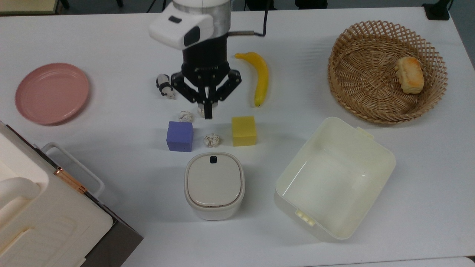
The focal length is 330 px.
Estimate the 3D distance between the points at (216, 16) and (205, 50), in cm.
5.8
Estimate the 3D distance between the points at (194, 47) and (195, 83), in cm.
8.5
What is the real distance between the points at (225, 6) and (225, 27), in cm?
3.2
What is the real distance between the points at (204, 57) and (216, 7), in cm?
8.2
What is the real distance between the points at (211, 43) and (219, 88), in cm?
12.3
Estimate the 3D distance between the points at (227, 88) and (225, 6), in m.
0.158
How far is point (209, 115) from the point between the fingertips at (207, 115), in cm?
1.5
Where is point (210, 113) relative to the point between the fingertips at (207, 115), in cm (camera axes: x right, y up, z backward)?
0.7, 0.3, 1.7
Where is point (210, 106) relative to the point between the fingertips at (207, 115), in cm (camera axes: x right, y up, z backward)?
0.7, 1.5, 2.7
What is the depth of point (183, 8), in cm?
47.1
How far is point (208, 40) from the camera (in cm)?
52.5
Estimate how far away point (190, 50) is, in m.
0.521
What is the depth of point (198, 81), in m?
0.572
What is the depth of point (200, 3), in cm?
46.0
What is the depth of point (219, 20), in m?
0.486
